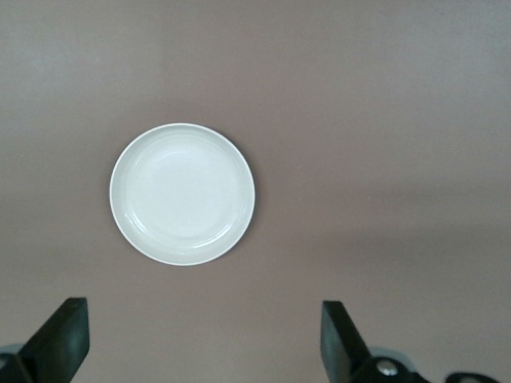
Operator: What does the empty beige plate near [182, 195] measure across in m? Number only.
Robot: 0.201
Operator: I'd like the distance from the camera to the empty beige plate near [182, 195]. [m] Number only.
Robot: 0.561
